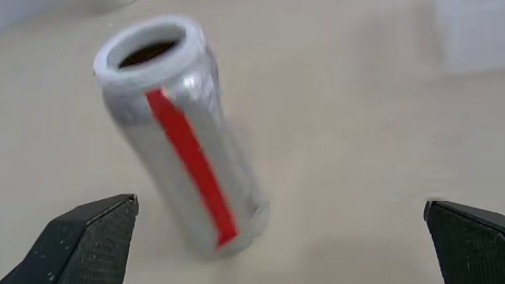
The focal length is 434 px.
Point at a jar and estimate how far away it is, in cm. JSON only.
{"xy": [181, 128], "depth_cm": 15.6}
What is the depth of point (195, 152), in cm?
16.5
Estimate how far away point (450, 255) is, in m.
0.093
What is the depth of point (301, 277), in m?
0.186
